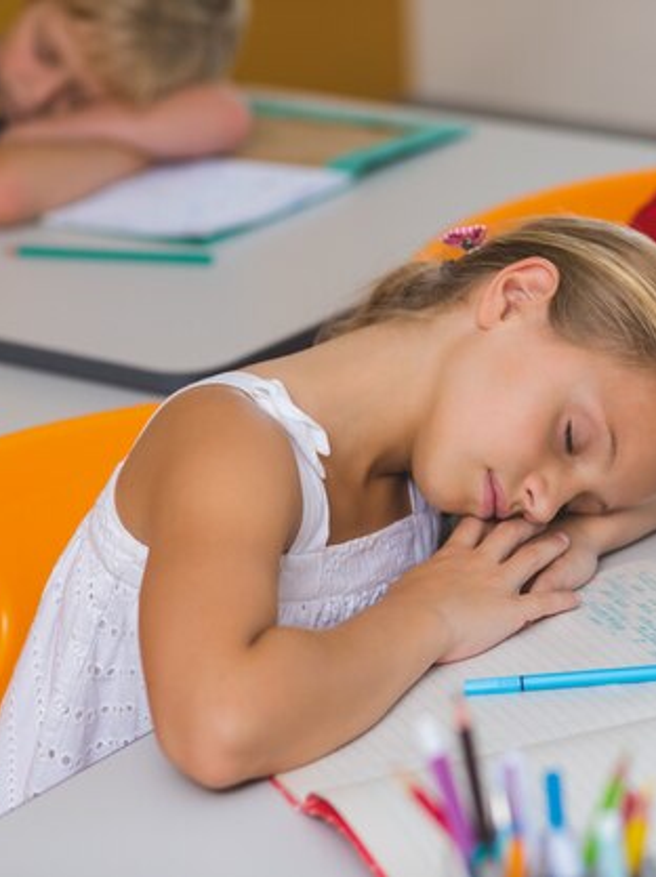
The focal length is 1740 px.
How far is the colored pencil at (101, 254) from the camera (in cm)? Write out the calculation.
Edges: (14, 250), (213, 257)
Physical size across the view ~ 23.8 cm
Size in pixels = sqrt((213 - 14)**2 + (257 - 250)**2) = 199 px
Depth = focal length * physical size / size in pixels = 1740 * 23.8 / 199 = 208.1 cm
